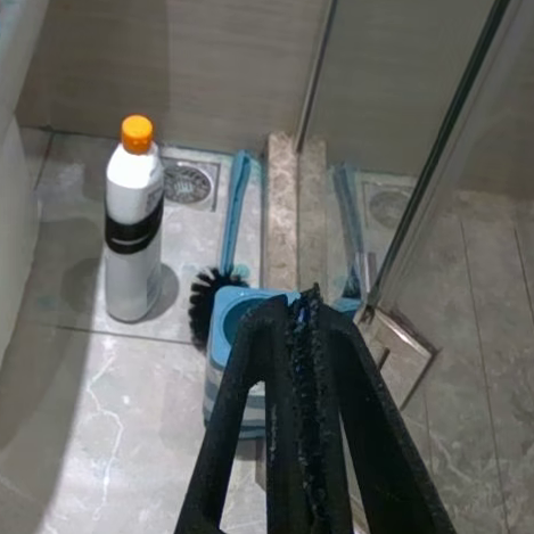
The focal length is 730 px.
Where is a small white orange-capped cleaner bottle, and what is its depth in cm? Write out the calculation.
Pixel: (134, 226)
Endpoints: (104, 217), (162, 219)
Span in the image = sqrt((162 - 104)^2 + (219 - 217)^2) = 58 px
True span: about 6.4 cm
Distance = focal length * true span / span in the image = 730 * 6.4 / 58 = 80.6 cm
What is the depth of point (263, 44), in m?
0.953
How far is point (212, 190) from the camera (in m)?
1.050
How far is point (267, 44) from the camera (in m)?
0.953
